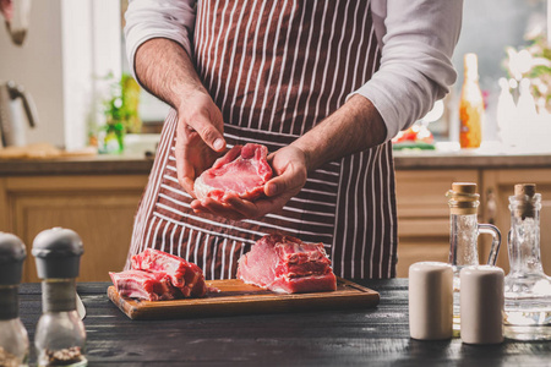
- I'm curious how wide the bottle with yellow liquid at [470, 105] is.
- approximately 7cm
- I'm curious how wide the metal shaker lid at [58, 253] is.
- approximately 6cm
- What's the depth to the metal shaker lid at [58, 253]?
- approximately 135cm
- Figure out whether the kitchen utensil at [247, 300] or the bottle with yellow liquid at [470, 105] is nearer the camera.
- the kitchen utensil
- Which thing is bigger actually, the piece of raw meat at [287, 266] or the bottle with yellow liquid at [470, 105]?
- the bottle with yellow liquid
